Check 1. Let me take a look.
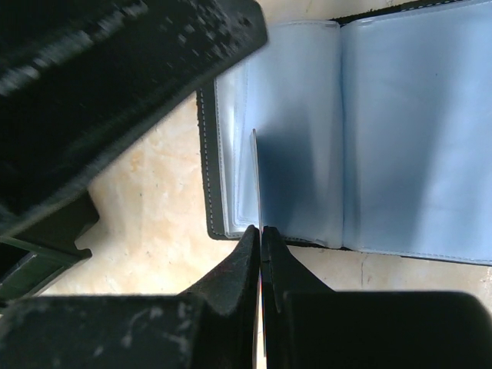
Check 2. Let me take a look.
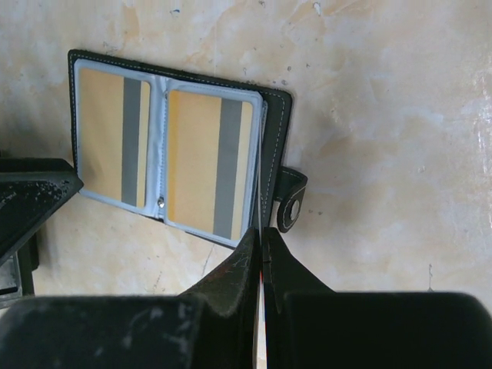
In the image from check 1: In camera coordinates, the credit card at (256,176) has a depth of 6.4in.
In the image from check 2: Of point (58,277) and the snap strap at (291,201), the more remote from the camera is point (58,277).
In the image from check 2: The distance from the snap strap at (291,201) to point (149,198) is 4.2in.
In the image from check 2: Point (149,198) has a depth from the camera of 9.2in.
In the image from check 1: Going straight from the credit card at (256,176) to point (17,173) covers 4.1in.
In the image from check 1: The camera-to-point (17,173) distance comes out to 2.9in.
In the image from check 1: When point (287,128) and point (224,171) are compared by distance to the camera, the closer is point (287,128).
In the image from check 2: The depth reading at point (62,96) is 9.9in.
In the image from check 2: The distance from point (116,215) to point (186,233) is 2.5in.
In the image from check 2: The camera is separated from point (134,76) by 8.2in.
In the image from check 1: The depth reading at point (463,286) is 5.2in.
